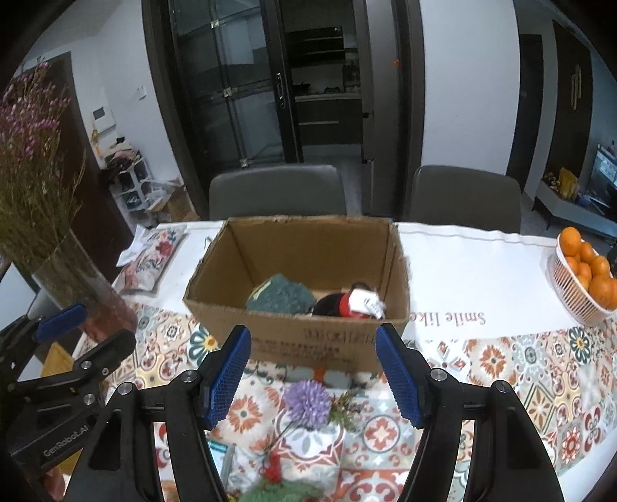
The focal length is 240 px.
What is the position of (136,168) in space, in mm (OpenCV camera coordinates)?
(-1272, -709, 1267)

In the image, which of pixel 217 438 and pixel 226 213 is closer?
pixel 217 438

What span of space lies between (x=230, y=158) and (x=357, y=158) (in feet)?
5.90

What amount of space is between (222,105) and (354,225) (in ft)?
4.64

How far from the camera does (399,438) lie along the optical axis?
227 millimetres

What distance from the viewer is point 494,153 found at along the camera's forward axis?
3.132 ft

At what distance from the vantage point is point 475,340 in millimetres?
302

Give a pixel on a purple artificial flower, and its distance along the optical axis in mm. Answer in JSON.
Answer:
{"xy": [308, 398], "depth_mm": 232}

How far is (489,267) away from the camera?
0.40 meters

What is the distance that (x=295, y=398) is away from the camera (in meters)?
0.23

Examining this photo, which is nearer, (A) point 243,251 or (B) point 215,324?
(B) point 215,324

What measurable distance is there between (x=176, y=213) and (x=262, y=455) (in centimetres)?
167.0

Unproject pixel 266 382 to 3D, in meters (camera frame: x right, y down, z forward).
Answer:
(-0.065, 0.165, 0.305)

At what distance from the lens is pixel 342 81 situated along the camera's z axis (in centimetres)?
255.7

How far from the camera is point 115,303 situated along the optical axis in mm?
334

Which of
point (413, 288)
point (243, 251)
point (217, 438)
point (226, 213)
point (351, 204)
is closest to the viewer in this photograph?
point (217, 438)

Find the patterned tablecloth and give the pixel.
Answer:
[520,371]

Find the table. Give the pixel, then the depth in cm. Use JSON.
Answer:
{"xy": [482, 278], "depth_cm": 38.3}

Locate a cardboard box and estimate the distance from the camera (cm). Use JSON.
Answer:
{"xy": [300, 328], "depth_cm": 21.6}

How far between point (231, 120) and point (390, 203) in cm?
123.7

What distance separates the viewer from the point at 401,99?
3.536 ft
